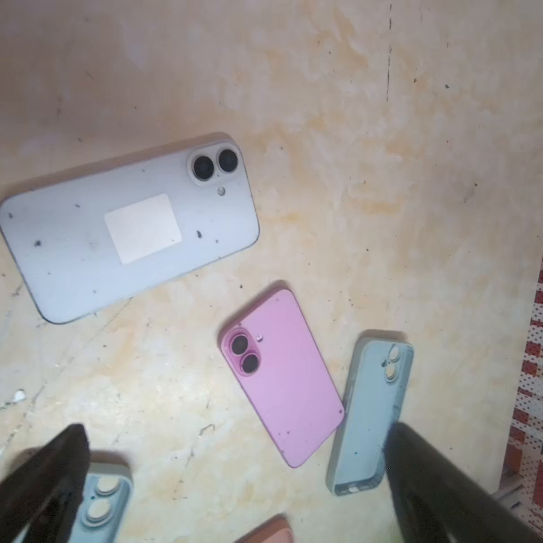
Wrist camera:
Looking at this photo, what's the depth of the sticker in m?
Answer: 0.188 m
What does the sticker measure across in m?
Answer: 0.040 m
For my depth test, please say which of the tabletop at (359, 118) and the white phone is the farther object.
Answer: The tabletop
